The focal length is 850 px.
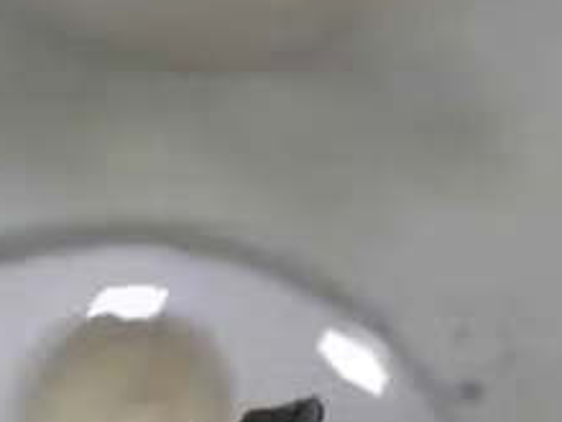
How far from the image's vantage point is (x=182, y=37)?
43.8 centimetres

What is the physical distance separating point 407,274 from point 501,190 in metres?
0.09

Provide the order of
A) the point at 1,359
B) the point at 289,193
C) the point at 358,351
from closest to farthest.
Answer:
the point at 1,359 < the point at 358,351 < the point at 289,193

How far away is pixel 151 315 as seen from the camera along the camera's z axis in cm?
37.9

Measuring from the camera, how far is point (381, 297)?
0.43 metres

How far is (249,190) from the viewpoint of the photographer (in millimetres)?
429

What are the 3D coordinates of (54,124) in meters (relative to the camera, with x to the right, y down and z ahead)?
(-0.100, -0.039, 0.413)

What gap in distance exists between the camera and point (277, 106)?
0.45m

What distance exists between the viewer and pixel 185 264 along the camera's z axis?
0.39 metres

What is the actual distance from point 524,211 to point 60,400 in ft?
0.87

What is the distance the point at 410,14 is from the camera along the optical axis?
50.3 centimetres

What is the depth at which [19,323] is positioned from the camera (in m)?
0.36

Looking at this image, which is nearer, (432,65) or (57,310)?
(57,310)

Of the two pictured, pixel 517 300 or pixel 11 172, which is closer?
pixel 11 172

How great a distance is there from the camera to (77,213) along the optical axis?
40.0cm

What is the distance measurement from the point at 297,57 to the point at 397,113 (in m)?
0.06

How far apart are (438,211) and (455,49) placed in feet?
0.36

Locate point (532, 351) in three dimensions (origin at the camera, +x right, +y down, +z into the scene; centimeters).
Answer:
(13.6, 7.6, 44.3)

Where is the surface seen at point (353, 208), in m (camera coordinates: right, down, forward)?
(0.039, -0.001, 0.442)

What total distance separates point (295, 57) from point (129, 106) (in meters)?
0.09

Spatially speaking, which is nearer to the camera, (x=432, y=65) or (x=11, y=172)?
(x=11, y=172)

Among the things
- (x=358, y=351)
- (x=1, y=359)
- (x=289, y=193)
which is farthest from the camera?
(x=289, y=193)

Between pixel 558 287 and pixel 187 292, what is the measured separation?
212 millimetres
